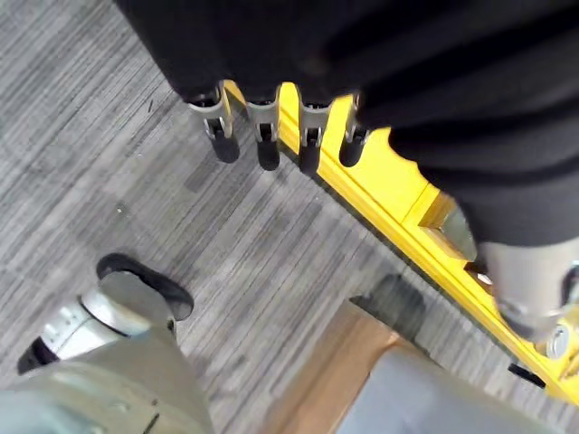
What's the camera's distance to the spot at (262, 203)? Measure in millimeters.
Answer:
598
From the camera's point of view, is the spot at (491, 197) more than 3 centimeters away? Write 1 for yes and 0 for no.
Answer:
1
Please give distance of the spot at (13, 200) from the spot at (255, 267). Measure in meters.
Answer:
0.443
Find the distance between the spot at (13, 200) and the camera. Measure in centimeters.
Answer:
48.9
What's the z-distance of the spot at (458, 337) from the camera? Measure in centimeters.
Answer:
80.7
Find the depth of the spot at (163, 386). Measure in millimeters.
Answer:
228
